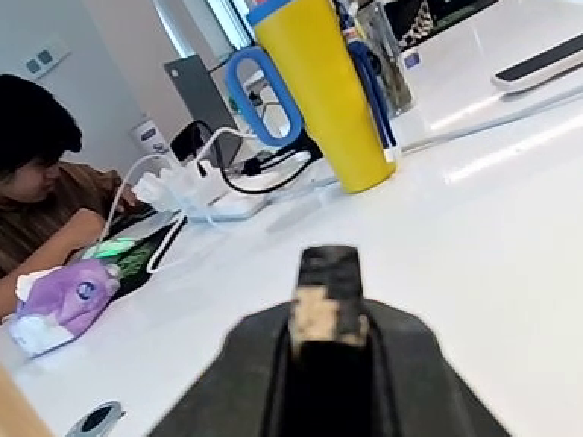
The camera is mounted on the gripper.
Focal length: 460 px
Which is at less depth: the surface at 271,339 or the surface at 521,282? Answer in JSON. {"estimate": "surface at 271,339"}
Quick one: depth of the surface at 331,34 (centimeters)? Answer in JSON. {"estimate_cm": 47.2}
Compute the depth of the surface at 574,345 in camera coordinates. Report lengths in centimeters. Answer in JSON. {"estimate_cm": 20.2}
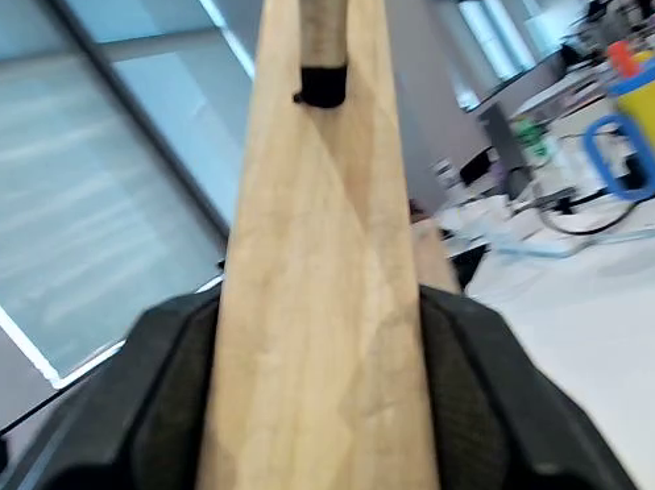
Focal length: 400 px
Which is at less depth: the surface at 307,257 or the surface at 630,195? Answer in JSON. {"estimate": "surface at 307,257"}
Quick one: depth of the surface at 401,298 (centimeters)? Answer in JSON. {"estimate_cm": 8.3}
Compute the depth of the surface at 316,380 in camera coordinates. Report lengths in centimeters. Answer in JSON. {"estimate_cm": 7.4}
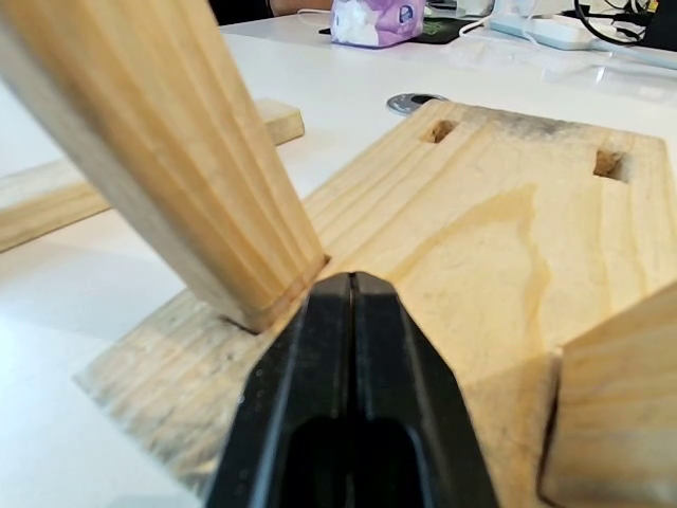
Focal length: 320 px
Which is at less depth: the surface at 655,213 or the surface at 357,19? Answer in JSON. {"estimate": "surface at 655,213"}
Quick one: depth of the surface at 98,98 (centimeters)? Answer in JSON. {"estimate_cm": 6.3}
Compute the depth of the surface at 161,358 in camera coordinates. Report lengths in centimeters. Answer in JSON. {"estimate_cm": 9.3}
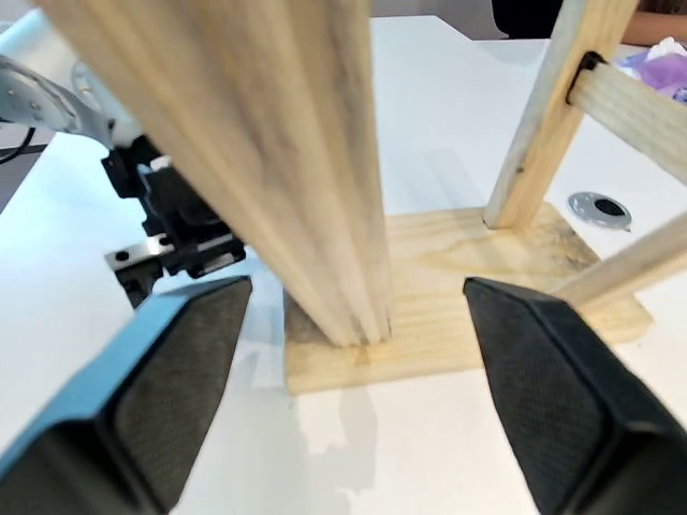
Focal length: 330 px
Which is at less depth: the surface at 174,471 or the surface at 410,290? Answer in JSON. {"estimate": "surface at 174,471"}
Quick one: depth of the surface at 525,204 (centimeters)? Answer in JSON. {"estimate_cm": 24.8}
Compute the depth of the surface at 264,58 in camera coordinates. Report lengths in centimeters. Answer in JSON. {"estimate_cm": 6.3}
